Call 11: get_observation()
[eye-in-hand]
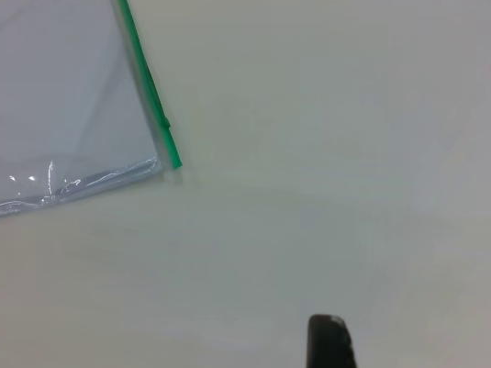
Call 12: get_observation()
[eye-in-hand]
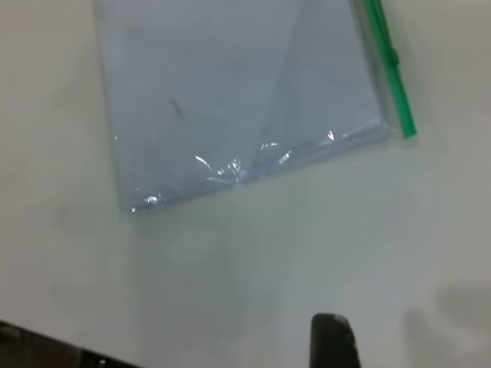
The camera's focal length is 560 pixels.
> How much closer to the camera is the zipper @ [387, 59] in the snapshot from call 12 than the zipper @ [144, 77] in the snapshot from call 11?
19.8 centimetres.
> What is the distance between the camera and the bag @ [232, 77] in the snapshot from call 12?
45.2 centimetres.
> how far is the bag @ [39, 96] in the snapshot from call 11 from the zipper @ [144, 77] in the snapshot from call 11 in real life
11.1 centimetres.
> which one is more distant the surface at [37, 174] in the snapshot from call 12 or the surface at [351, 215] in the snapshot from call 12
The surface at [37, 174] in the snapshot from call 12.
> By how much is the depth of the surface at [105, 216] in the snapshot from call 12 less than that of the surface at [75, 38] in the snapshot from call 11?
18.0 centimetres.
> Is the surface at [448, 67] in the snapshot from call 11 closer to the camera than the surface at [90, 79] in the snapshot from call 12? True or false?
False.
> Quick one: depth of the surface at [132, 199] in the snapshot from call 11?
53.0 centimetres.
